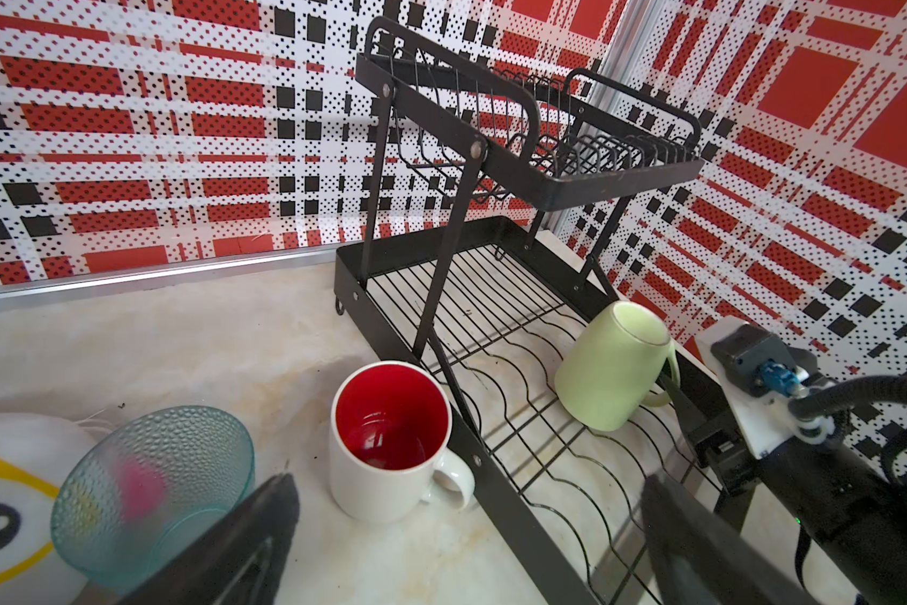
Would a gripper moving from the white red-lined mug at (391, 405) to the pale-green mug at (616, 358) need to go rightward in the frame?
yes

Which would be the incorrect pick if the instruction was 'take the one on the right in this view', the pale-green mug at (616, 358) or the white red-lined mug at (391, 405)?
the white red-lined mug

